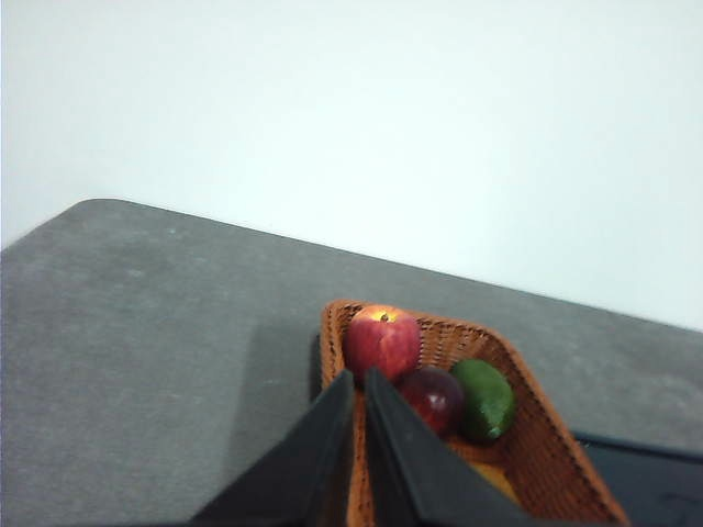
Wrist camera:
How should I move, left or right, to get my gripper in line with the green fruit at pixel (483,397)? Right
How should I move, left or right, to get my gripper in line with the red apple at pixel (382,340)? Right
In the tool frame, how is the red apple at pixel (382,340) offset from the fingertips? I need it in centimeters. 1.9 cm right, 14.1 cm down, 27.3 cm forward
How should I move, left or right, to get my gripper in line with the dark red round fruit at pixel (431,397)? Right
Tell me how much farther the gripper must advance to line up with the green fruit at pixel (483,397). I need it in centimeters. 24.4 cm
